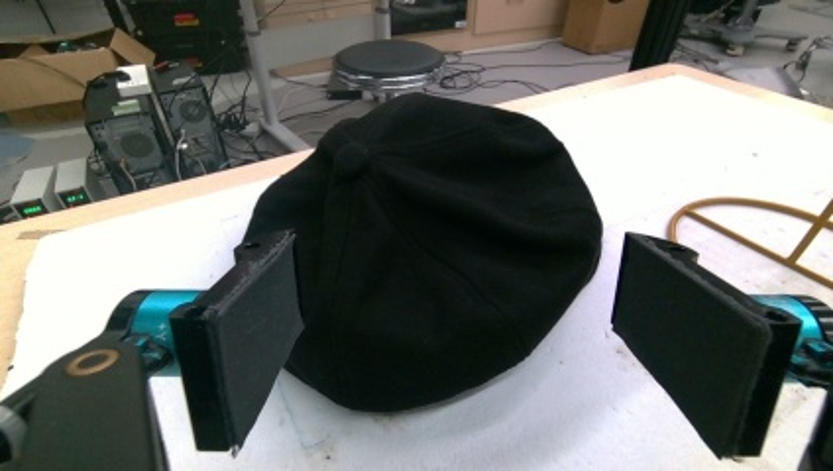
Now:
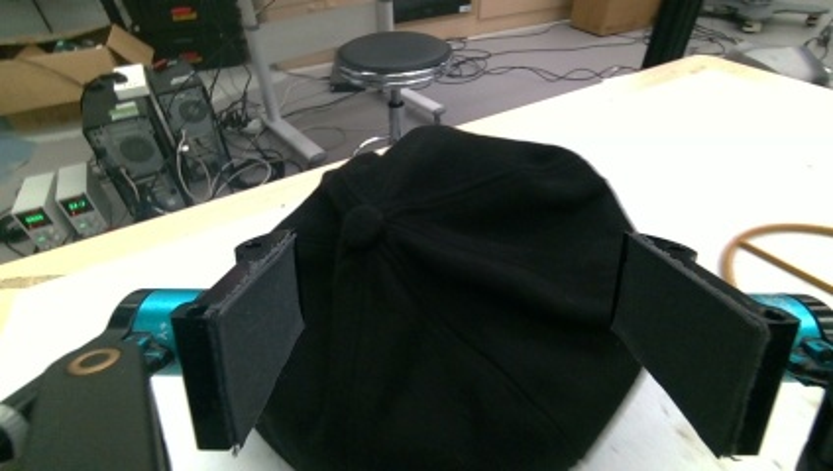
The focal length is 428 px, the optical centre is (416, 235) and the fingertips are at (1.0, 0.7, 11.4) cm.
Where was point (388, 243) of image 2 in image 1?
[371, 174]
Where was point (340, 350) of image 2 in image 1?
[328, 256]
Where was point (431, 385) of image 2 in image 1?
[403, 286]
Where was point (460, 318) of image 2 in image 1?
[429, 237]
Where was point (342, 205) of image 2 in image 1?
[333, 146]
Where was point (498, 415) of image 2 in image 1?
[457, 308]
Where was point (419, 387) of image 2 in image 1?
[393, 287]
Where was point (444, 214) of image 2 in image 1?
[420, 158]
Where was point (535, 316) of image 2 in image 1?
[493, 238]
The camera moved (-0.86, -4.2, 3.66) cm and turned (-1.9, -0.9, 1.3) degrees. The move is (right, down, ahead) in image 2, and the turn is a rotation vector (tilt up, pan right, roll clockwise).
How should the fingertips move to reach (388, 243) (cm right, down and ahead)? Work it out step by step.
In image 1: (371, 174)
Lens distortion: small
Corrected for the turn = (371, 174) rotated by (1.9, 0.9, -1.3) degrees = (376, 161)
Disparity in y = 161 − 243 = -82 px
Pixels from centre = 161 − 235 = -74 px
Depth = (focal length × move down − pixels from centre × move ahead) / disparity = (428 × (-4.2) − (-74) × 3.66) / (-82) = (-1797.6 − (-270.84)) / (-82) = -1526.76 / (-82) = 18.6 cm
Right of the camera = (x − centre x) × depth / focal length = (388 − 416) × 18.6 / 428 = -1.2 cm
Down from the camera = (y − centre y) × depth / focal length = (243 − 235) × 18.6 / 428 = 0.3 cm
Offset = (right, down, depth) − fingertips = (-1.2, 0.3, 18.6) − (1.0, 0.7, 11.4) = (-2.2, -0.4, 7.2) cm
Would closing now pinch that exact spot? no
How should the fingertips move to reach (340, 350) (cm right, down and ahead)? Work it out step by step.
In image 1: (328, 256)
Lens distortion: small
Corrected for the turn = (328, 256) rotated by (1.9, 0.9, -1.3) degrees = (335, 244)
Disparity in y = 244 − 350 = -106 px
Pixels from centre = 244 − 235 = 9 px
Depth = (focal length × move down − pixels from centre × move ahead) / disparity = (428 × (-4.2) − 9 × 3.66) / (-106) = (-1797.6 − 32.94) / (-106) = -1830.54 / (-106) = 17.3 cm
Right of the camera = (x − centre x) × depth / focal length = (340 − 416) × 17.3 / 428 = -3.1 cm
Down from the camera = (y − centre y) × depth / focal length = (350 − 235) × 17.3 / 428 = 4.6 cm
Offset = (right, down, depth) − fingertips = (-3.1, 4.6, 17.3) − (1.0, 0.7, 11.4) = (-4.1, 3.9, 5.9) cm
Would closing now pinch that exact spot? no
